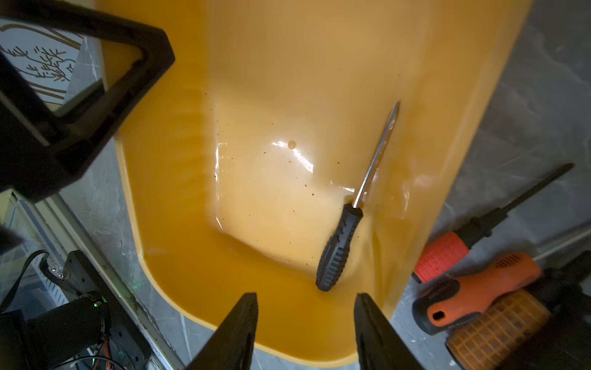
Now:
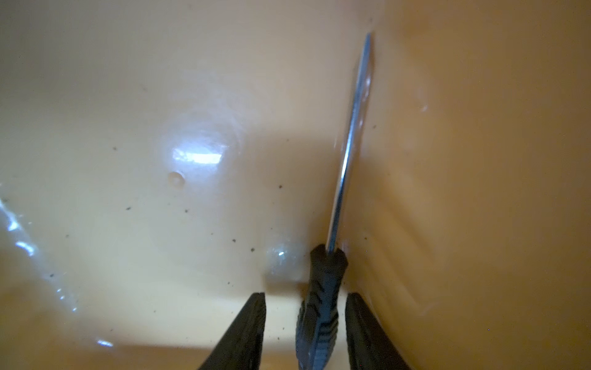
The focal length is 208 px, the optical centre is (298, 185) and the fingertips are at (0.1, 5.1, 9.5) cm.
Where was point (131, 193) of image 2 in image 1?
[268, 145]
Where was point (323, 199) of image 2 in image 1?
[358, 177]
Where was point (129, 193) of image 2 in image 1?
[268, 145]
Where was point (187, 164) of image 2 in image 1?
[299, 139]
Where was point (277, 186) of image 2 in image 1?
[337, 162]
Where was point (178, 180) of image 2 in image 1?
[292, 145]
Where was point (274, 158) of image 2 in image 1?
[338, 148]
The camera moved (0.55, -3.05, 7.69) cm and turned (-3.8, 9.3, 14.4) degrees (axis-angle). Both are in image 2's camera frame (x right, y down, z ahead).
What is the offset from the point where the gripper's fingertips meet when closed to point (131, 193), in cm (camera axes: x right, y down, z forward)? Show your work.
Match in image 1: (268, 145)
Lens distortion: small
With the camera's turn undone = (268, 145) rotated by (3.8, -9.3, -14.4) degrees = (221, 142)
Parallax in x = 221 - 131 = 90 px
Pixels from centre = 221 - 298 = -77 px
Depth = (focal length × move right - pixels from centre × move ahead) / parallax = (208 × 0.55 - (-77) × 7.69) / 90 = (114.4 - (-592.13)) / 90 = 706.53 / 90 = 7.9 cm
Right of the camera = (x - centre x) × depth / focal length = (131 - 298) × 7.9 / 208 = -6.3 cm
Down from the camera = (y - centre y) × depth / focal length = (193 - 185) × 7.9 / 208 = 0.3 cm
From the fingertips = (right, down, depth) - fingertips = (-6.3, 0.3, 7.9) - (0.1, 5.1, 9.5) = (-6.4, -4.8, -1.6) cm
Would the fingertips close on that exact spot? no
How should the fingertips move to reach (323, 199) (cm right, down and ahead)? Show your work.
Match in image 1: (358, 177)
Lens distortion: small
With the camera's turn undone = (358, 177) rotated by (3.8, -9.3, -14.4) degrees = (318, 154)
Parallax in y = 154 - 199 = -45 px
Pixels from centre = 154 - 185 = -31 px
Depth = (focal length × move down - pixels from centre × move ahead) / parallax = (208 × (-3.05) - (-31) × 7.69) / (-45) = (-634.4 - (-238.39)) / (-45) = -396.01 / (-45) = 8.8 cm
Right of the camera = (x - centre x) × depth / focal length = (323 - 298) × 8.8 / 208 = 1.1 cm
Down from the camera = (y - centre y) × depth / focal length = (199 - 185) × 8.8 / 208 = 0.6 cm
From the fingertips = (right, down, depth) - fingertips = (1.1, 0.6, 8.8) - (0.1, 5.1, 9.5) = (1.0, -4.5, -0.7) cm
Would the fingertips close on that exact spot? no
